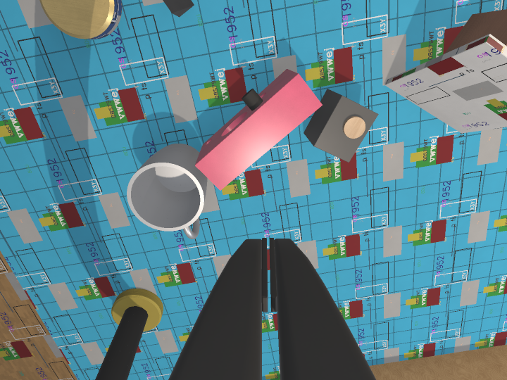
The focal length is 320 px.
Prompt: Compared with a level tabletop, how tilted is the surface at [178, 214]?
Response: 88°.

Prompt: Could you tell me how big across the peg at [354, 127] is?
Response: 2.7 centimeters.

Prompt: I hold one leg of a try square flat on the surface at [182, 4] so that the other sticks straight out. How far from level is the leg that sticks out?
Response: 26°.

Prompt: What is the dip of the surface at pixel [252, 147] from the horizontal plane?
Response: 0°.

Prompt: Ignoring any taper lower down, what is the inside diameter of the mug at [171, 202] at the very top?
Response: 8.4 centimeters.

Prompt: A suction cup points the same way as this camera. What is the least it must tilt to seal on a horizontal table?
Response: 24°.

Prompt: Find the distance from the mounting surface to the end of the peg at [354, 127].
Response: 0.6 centimeters.

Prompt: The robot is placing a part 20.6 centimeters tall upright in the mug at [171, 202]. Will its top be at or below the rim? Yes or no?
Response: No.

